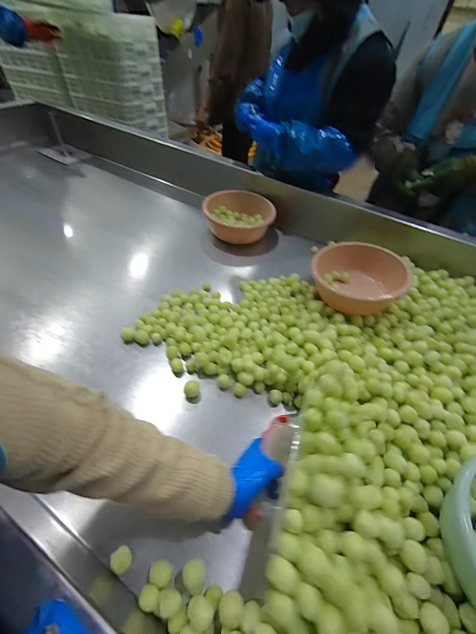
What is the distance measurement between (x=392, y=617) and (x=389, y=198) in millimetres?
1077

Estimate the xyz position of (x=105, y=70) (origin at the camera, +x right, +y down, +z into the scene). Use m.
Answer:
(-0.817, -1.513, 1.667)

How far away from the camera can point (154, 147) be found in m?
1.089

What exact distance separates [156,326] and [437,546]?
2.073 feet

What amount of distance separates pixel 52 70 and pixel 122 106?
0.546 metres

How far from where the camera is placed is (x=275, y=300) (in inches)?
28.68

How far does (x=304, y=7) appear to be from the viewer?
31.44 inches

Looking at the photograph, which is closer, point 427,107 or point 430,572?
point 430,572

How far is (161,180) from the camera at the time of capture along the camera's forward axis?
117.2 cm

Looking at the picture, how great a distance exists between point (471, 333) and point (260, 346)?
0.499 meters

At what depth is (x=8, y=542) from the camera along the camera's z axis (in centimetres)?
27.7

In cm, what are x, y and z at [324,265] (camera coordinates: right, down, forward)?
(24.5, -14.6, 77.1)

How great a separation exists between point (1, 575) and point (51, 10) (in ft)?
7.693

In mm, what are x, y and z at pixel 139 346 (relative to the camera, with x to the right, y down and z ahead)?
(-230, 68, 621)

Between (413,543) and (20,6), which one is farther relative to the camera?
(20,6)

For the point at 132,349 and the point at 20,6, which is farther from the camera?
the point at 20,6

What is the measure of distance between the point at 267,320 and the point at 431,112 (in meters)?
0.831

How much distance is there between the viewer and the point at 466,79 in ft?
2.505

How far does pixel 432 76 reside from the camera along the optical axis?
816 mm

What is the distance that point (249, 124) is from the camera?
0.868 meters

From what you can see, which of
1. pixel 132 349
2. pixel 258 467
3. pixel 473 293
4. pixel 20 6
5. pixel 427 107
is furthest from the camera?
pixel 20 6

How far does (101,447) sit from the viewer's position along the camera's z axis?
0.979ft

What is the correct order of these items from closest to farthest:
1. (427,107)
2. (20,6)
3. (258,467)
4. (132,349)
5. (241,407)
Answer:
(258,467)
(241,407)
(132,349)
(427,107)
(20,6)
